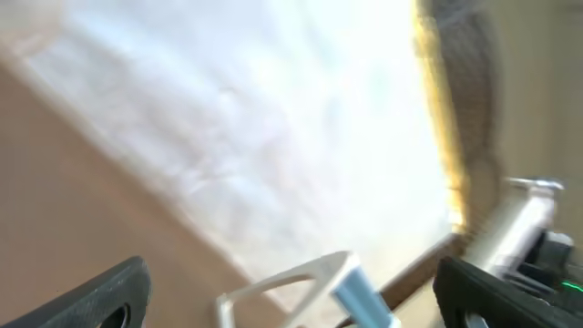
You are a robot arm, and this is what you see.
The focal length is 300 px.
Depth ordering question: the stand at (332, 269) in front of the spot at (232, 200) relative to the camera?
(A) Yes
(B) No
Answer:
(A) Yes
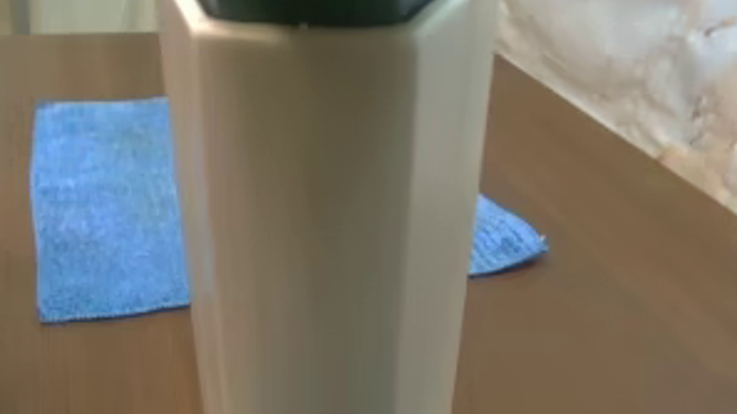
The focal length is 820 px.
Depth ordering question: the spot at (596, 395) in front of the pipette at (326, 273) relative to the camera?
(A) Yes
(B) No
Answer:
(B) No
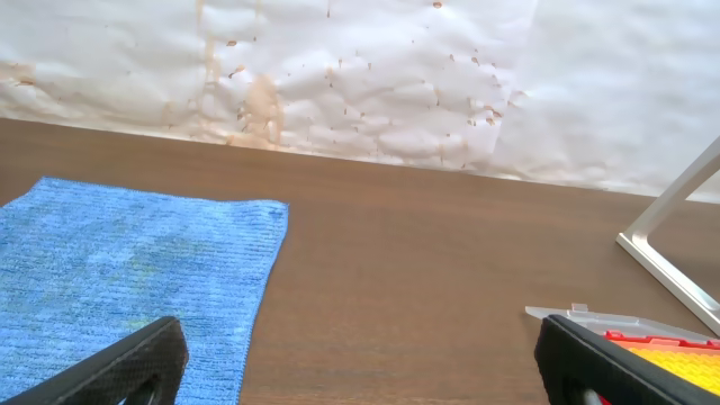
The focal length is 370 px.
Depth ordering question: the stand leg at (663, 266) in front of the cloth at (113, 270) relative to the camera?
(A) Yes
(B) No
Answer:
(B) No
